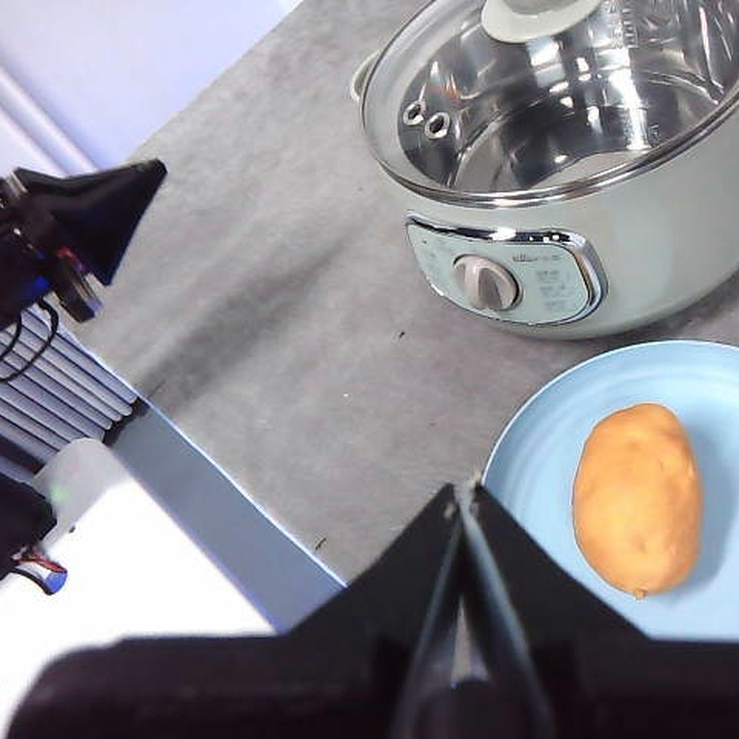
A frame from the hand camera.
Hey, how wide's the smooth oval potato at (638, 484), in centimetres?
6 cm, roughly.
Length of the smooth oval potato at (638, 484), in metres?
It comes to about 0.09 m.
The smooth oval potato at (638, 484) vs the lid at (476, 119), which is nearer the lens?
The smooth oval potato, I think.
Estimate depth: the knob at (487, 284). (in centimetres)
Looks like 38 cm.
